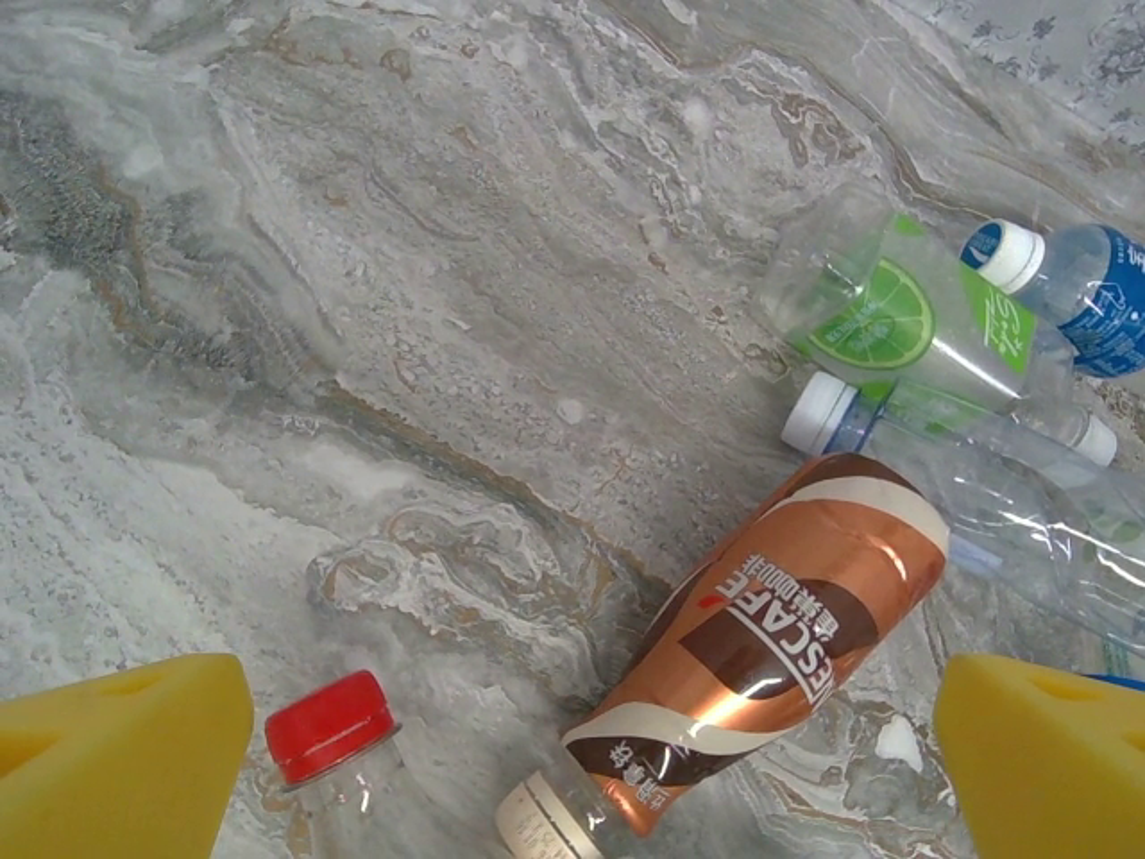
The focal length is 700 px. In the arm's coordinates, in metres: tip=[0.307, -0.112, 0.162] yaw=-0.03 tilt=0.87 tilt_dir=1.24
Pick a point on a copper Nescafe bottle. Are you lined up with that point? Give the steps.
Copper Nescafe bottle: at (768, 643)
Where the gripper would land if lowered straight down: (436, 699)
Offset right in the picture ≈ 0.086 m
Offset up in the picture ≈ 0.016 m
Picture right, in the arm's axes = (cos(yaw), sin(yaw)) = (cos(-0.03), sin(-0.03)) = (1.000, -0.030)
Picture up, in the arm's axes = (-sin(yaw), cos(yaw)) = (0.030, 1.000)
Move = offset right * picture right + offset up * picture up = 0.086 * (1.000, -0.030) + 0.016 * (0.030, 1.000) = (0.086, 0.013) m
New position = tip + move = (0.307, -0.112) + (0.086, 0.013) = (0.393, -0.099) m
Distance to move = sqrt(0.086^2 + 0.013^2) = 0.087 m
Lined up (within 0.02 m)? 0.087 >= 0.02, so no
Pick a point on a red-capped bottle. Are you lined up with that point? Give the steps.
Red-capped bottle: at (330, 725)
Where the gripper would land if lowered straight down: (436, 699)
Offset right in the picture ≈ -0.032 m
Offset up in the picture ≈ -0.007 m
Picture right, in the arm's axes = (cos(yaw), sin(yaw)) = (cos(-0.03), sin(-0.03)) = (1.000, -0.030)
Picture up, in the arm's axes = (-sin(yaw), cos(yaw)) = (0.030, 1.000)
Move = offset right * picture right + offset up * picture up = -0.032 * (1.000, -0.030) + (-0.007) * (0.030, 1.000) = (-0.032, -0.006) m
New position = tip + move = (0.307, -0.112) + (-0.032, -0.006) = (0.275, -0.118) m
Distance to move = sqrt((-0.032)^2 + (-0.006)^2) = 0.033 m
Lined up (within 0.02 m)? 0.033 >= 0.02, so no
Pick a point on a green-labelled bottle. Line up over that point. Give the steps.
Green-labelled bottle: at (904, 330)
Where the gripper would land if lowered straight down: (436, 699)
Offset right in the picture ≈ 0.157 m
Offset up in the picture ≈ 0.131 m
Picture right, in the arm's axes = (cos(yaw), sin(yaw)) = (cos(-0.03), sin(-0.03)) = (1.000, -0.030)
Picture up, in the arm's axes = (-sin(yaw), cos(yaw)) = (0.030, 1.000)
Move = offset right * picture right + offset up * picture up = 0.157 * (1.000, -0.030) + 0.131 * (0.030, 1.000) = (0.161, 0.126) m
New position = tip + move = (0.307, -0.112) + (0.161, 0.126) = (0.468, 0.014) m
Distance to move = sqrt(0.161^2 + 0.126^2) = 0.204 m
Already lined up (within 0.02 m)? 0.204 >= 0.02, so no
